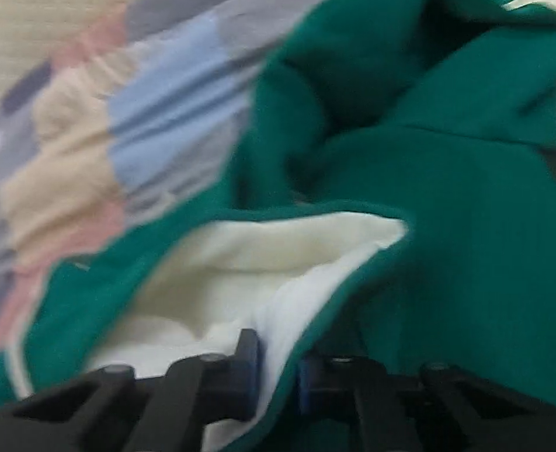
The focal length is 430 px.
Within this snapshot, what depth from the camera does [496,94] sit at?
0.720 ft

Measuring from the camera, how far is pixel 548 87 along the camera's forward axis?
0.22m

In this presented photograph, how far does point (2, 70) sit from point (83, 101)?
0.54 m

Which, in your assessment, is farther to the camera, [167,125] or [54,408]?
[167,125]

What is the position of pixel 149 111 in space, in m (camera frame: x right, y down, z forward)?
(-0.148, -0.133, 0.476)

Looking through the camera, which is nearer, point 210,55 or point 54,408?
point 54,408

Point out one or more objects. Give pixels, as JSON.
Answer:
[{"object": "green garment", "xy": [441, 201]}]

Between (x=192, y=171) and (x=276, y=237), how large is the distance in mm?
280

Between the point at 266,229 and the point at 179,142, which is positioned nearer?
the point at 266,229

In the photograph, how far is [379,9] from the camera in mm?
252

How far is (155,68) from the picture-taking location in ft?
1.65

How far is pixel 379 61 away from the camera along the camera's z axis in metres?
0.26

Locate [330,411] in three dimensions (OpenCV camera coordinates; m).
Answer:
(0.012, 0.041, 0.089)

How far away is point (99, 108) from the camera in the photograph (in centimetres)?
54.2

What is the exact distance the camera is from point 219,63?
0.45 metres

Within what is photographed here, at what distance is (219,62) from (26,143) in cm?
43.4

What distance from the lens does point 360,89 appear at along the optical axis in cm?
26.7

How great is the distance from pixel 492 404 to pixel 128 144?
47.4cm
